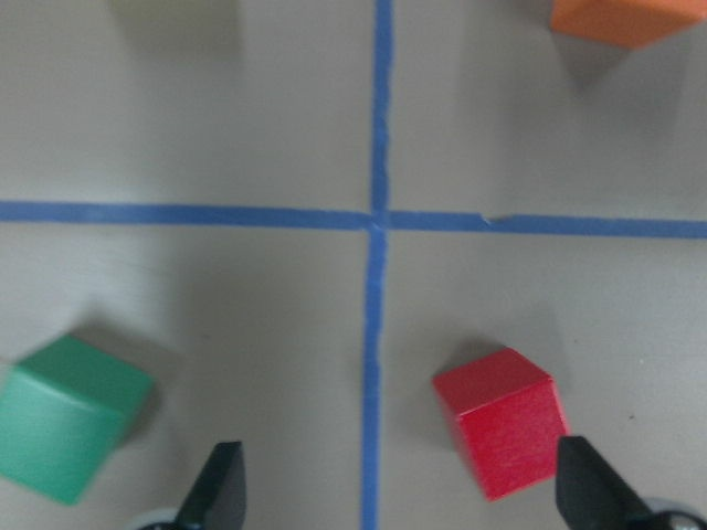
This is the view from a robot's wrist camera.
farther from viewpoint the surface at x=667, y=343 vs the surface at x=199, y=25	surface at x=667, y=343
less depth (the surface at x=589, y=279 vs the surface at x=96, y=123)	surface at x=96, y=123
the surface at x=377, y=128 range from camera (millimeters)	237
